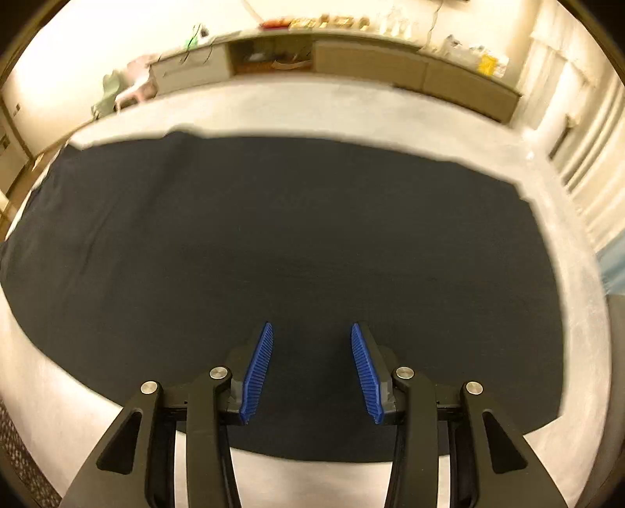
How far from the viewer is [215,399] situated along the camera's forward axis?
0.207 feet

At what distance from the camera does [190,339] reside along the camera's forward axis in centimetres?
13.0

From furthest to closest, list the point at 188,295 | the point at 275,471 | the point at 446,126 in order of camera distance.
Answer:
the point at 446,126 → the point at 188,295 → the point at 275,471

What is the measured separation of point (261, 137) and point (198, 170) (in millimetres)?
67

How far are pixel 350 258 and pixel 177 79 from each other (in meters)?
1.746

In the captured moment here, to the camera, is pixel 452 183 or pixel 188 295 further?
pixel 452 183

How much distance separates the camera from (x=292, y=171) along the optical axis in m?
0.184

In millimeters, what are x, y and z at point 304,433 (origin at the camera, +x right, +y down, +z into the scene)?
(-5, 94, 112)

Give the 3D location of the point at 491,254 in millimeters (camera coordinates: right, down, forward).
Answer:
(141, -9, 154)

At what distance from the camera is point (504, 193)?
18.8 centimetres

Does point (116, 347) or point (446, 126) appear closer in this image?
point (116, 347)

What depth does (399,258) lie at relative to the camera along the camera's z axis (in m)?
0.153

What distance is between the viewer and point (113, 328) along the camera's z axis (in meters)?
0.128

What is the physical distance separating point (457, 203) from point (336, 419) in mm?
187

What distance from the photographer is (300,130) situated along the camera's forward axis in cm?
22.0

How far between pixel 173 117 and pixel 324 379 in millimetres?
375

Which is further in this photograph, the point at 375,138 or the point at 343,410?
the point at 375,138

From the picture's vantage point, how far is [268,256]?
15.6 cm

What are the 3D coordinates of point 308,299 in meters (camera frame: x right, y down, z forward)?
(-0.003, 0.020, 0.145)

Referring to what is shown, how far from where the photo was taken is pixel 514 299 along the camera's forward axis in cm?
13.6

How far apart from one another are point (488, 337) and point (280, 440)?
0.146m

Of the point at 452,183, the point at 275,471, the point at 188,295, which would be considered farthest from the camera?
the point at 452,183

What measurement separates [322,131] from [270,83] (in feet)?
0.580
